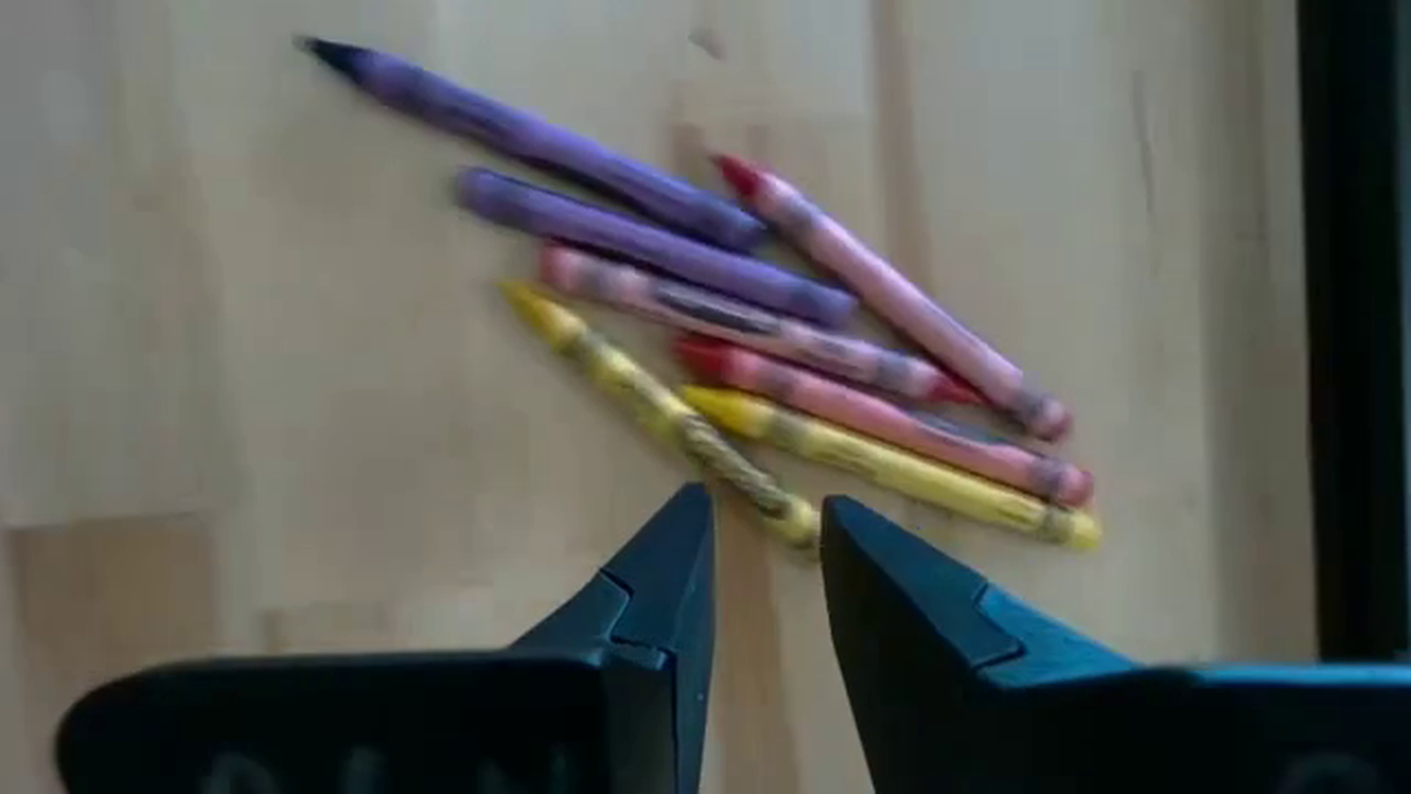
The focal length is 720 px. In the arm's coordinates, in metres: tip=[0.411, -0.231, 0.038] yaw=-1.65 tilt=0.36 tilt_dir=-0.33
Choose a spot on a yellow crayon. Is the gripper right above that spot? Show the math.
Yellow crayon: at (752, 417)
Going straight down, the gripper lands at: (750, 484)
Offset right in the image ≈ 0.000 m
Offset up in the image ≈ 0.014 m
Image right, in the arm's axes = (cos(yaw), sin(yaw)) = (cos(-1.65), sin(-1.65)) = (-0.079, -0.997)
Image up, in the arm's axes = (-sin(yaw), cos(yaw)) = (0.997, -0.079)
Move = offset right × image right + offset up × image up = 0.000 × (-0.079, -0.997) + 0.014 × (0.997, -0.079) = (0.014, -0.001) m
Target = tip + move = (0.411, -0.231) + (0.014, -0.001) = (0.425, -0.232) m
Distance to move = √(0.014² + (-0.001)²) = 0.014 m
Lined up (within 0.02 m)? 0.014 < 0.02, so yes
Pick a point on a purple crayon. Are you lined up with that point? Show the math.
Purple crayon: at (408, 89)
Going straight down, the gripper lands at: (750, 484)
Offset right in the image ≈ -0.067 m
Offset up in the image ≈ 0.077 m
Image right, in the arm's axes = (cos(yaw), sin(yaw)) = (cos(-1.65), sin(-1.65)) = (-0.079, -0.997)
Image up, in the arm's axes = (-sin(yaw), cos(yaw)) = (0.997, -0.079)
Move = offset right × image right + offset up × image up = -0.067 × (-0.079, -0.997) + 0.077 × (0.997, -0.079) = (0.082, 0.061) m
Target = tip + move = (0.411, -0.231) + (0.082, 0.061) = (0.493, -0.170) m
Distance to move = √(0.082² + 0.061²) = 0.102 m
Lined up (within 0.02 m)? 0.102 ≥ 0.02, so no
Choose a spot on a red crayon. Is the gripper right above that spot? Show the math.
Red crayon: at (957, 444)
Going straight down, the gripper lands at: (750, 484)
Offset right in the image ≈ 0.042 m
Offset up in the image ≈ 0.008 m
Image right, in the arm's axes = (cos(yaw), sin(yaw)) = (cos(-1.65), sin(-1.65)) = (-0.079, -0.997)
Image up, in the arm's axes = (-sin(yaw), cos(yaw)) = (0.997, -0.079)
Move = offset right × image right + offset up × image up = 0.042 × (-0.079, -0.997) + 0.008 × (0.997, -0.079) = (0.005, -0.043) m
Target = tip + move = (0.411, -0.231) + (0.005, -0.043) = (0.416, -0.274) m
Distance to move = √(0.005² + (-0.043)²) = 0.043 m
Lined up (within 0.02 m)? 0.043 ≥ 0.02, so no
